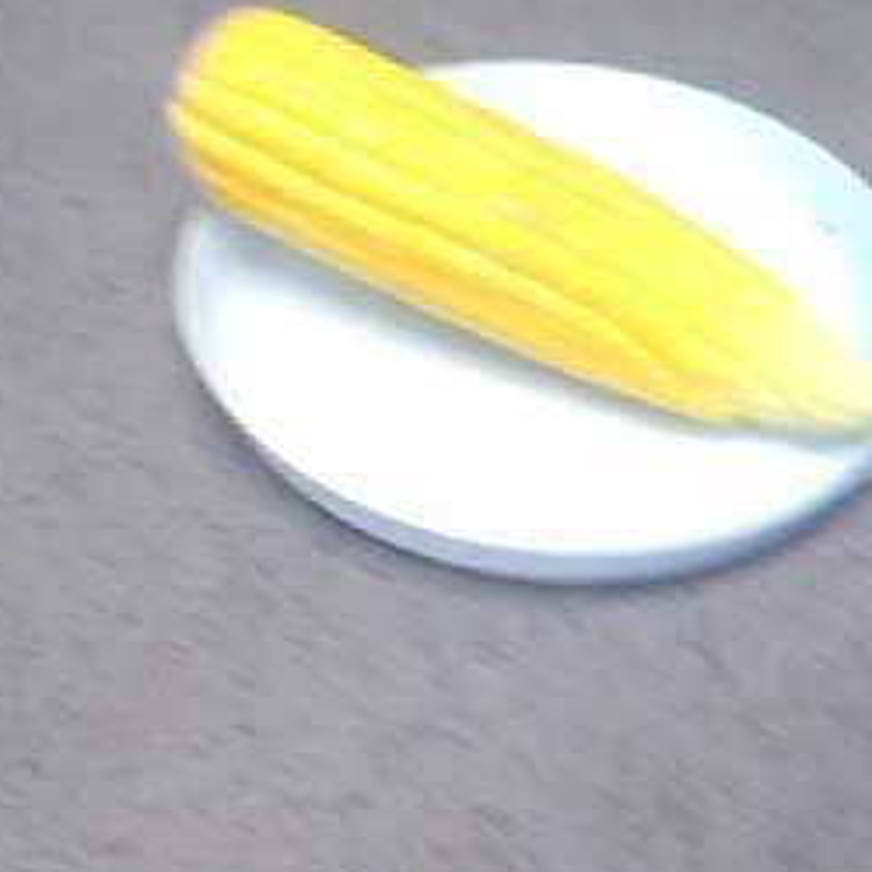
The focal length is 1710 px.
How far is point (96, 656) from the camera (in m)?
0.375
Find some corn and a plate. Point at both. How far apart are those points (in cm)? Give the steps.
Corn: pixel (341, 148), depth ≈ 40.0 cm
Plate: pixel (464, 453), depth ≈ 40.8 cm
Difference in the image plane ≈ 7.6 cm
Depth difference = 40.8 - 40.0 = 0.8 cm
Total distance = √(difference in the image plane² + depth difference²) = √(7.6² + 0.8²) = 7.6 cm
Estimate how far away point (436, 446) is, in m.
0.409
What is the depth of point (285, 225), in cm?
41.8
